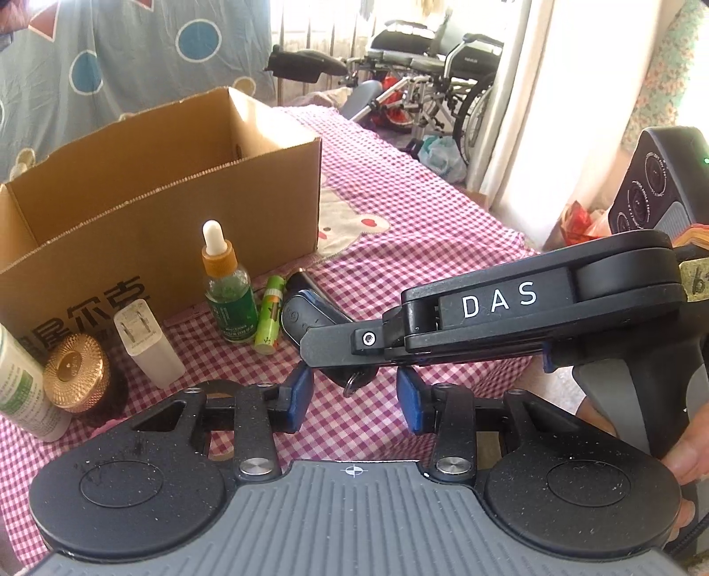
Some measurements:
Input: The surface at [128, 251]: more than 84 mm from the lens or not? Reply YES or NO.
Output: YES.
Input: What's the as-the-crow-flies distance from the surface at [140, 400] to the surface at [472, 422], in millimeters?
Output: 215 mm.
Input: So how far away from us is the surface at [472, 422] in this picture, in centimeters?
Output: 7.9 cm.
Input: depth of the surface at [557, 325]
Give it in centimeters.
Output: 7.0 cm.
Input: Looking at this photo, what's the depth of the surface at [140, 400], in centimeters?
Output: 18.8 cm.
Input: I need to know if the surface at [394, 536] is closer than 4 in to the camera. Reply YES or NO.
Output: YES.
